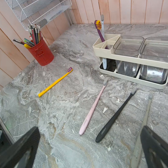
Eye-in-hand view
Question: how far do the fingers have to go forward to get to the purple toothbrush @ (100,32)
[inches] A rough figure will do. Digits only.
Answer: 12

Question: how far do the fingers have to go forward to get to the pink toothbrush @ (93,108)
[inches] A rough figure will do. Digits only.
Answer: 8

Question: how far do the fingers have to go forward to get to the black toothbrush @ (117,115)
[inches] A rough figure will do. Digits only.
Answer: 6

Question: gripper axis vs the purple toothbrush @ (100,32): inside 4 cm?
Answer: no

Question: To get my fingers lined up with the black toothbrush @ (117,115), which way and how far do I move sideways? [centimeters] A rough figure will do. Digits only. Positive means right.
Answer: 7

